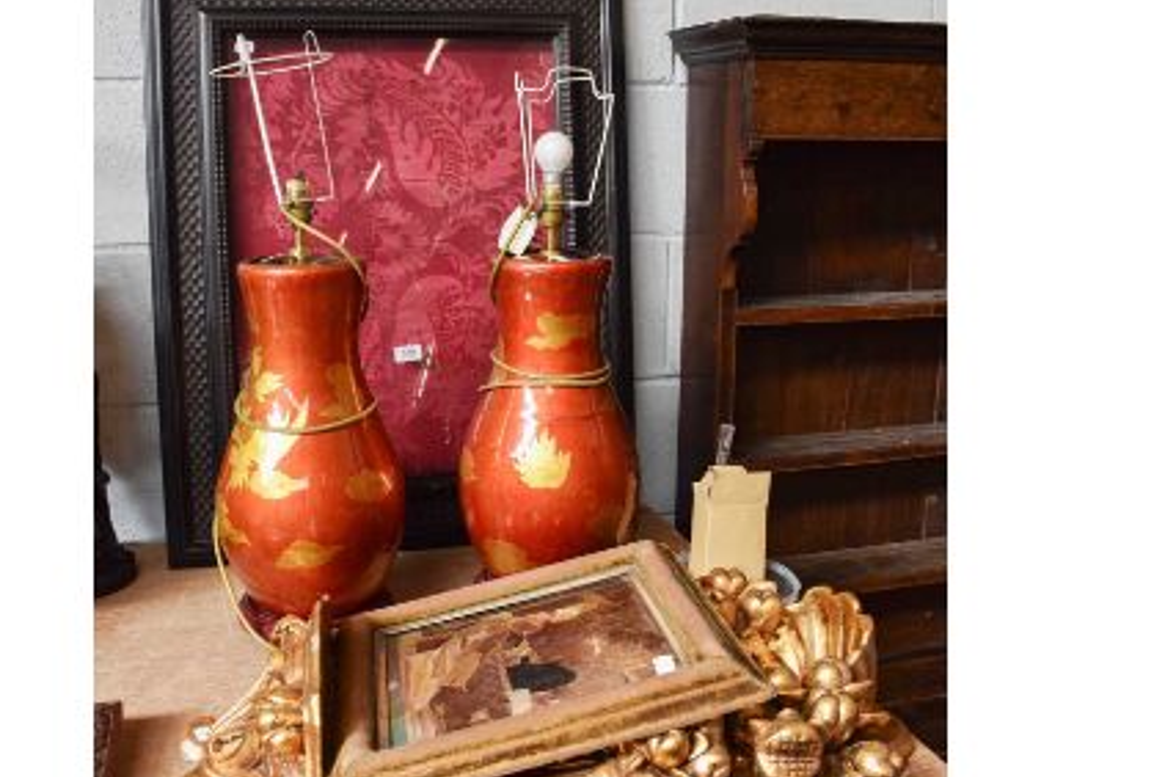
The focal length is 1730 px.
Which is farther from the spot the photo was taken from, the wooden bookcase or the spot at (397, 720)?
The wooden bookcase is the more distant one.
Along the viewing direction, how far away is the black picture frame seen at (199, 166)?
Estimated at 2.17 m.
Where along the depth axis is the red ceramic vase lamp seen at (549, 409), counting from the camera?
The camera is 1.94 m from the red ceramic vase lamp seen at (549, 409).
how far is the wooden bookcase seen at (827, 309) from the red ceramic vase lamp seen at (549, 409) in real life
~0.57 m
